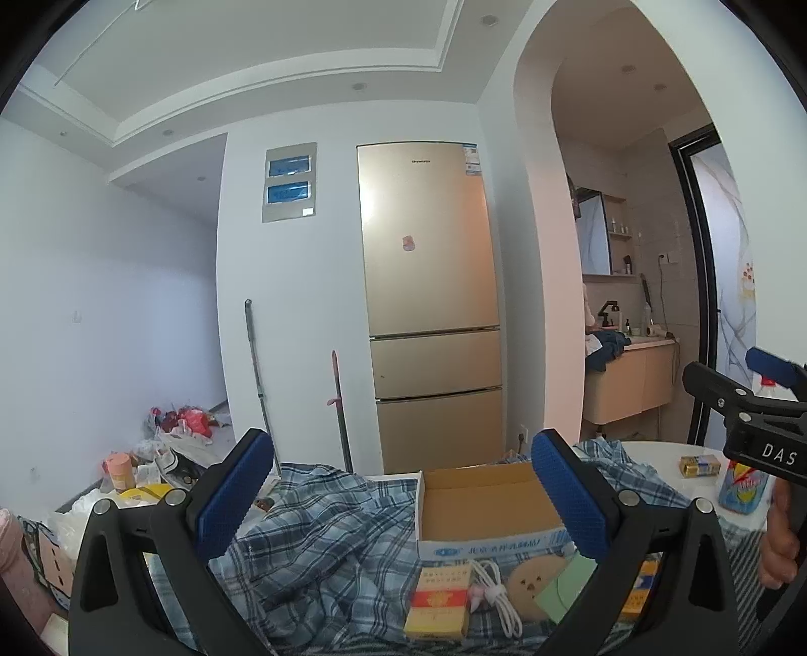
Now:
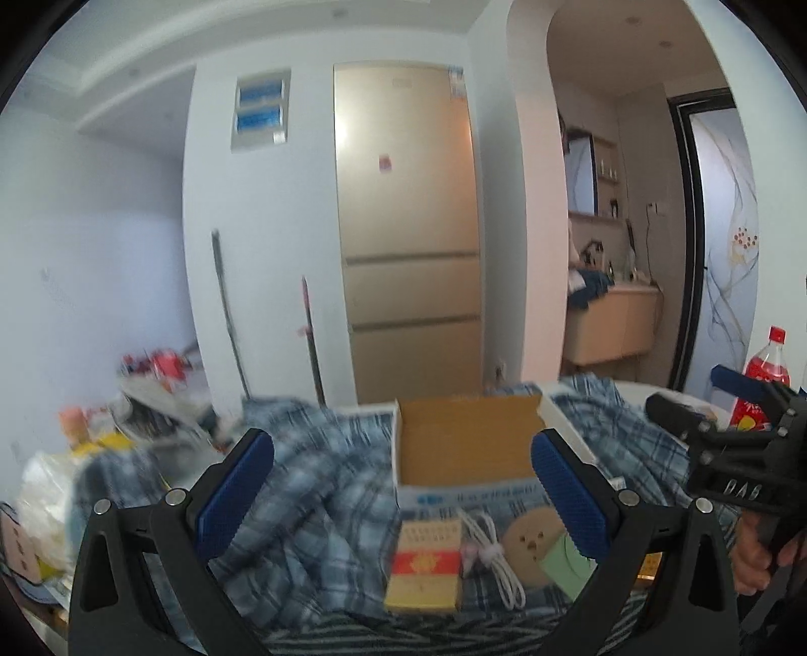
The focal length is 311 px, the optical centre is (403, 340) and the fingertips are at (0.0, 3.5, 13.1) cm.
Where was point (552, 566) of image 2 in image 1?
[546, 602]
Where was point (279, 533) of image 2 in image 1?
[315, 575]
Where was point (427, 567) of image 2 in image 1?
[440, 602]
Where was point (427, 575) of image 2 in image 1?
[440, 607]
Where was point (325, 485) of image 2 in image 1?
[355, 538]
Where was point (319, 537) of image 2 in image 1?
[350, 581]
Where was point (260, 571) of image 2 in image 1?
[298, 604]
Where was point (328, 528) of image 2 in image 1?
[358, 572]
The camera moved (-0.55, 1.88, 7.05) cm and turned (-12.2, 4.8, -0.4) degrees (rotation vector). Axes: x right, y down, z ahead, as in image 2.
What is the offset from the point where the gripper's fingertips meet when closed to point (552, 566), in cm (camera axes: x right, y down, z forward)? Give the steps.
Same point in image 1: (546, 602)
Lens distortion: too large to triangulate
Depth ≈ 18.2 cm
Right of the camera ≈ 12.3 cm
Down from the camera ≈ 18.5 cm
Offset = (right, down, depth) − fingertips = (12.3, 18.5, 18.2) − (0.0, 3.5, 13.1) = (12.3, 15.0, 5.1) cm
If I closed now, would that point be between the fingertips? no
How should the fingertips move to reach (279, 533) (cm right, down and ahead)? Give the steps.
Same point in image 1: (315, 575)
Lens distortion: too large to triangulate
Depth ≈ 24.6 cm
Right of the camera ≈ -12.3 cm
Down from the camera ≈ 19.0 cm
Offset = (right, down, depth) − fingertips = (-12.3, 19.0, 24.6) − (0.0, 3.5, 13.1) = (-12.3, 15.5, 11.5) cm
If I closed now, would that point be between the fingertips? no
